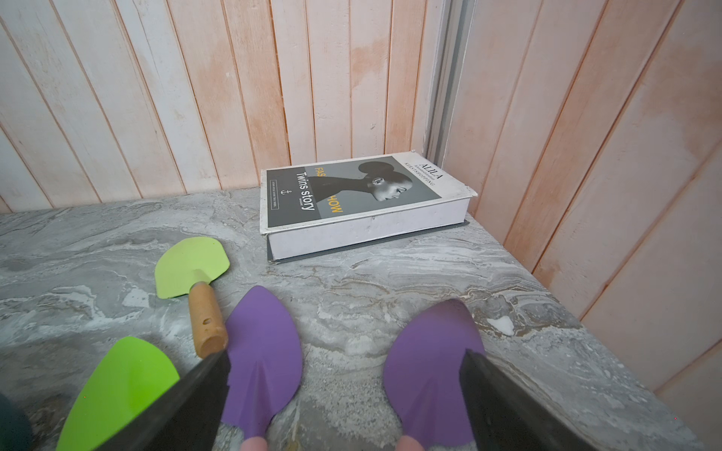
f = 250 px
For the thick white book located at (352, 195) and the purple pointed shovel located at (261, 351) to be equally far from the camera by moving only the purple pointed shovel located at (261, 351), should the purple pointed shovel located at (261, 351) go away from the camera or toward the camera?

Away from the camera.

Gripper yanks the purple pointed shovel located at (261, 351) sideways, camera view: which way does it go, left or right?

Right.

Would a camera move just long enough to touch the purple pointed shovel located at (261, 351) be too short to touch the thick white book located at (352, 195)?

Yes.

Seen from the wrist camera, should the robot steer its gripper left or right to retreat from the purple pointed shovel located at (261, 351)?

Right.

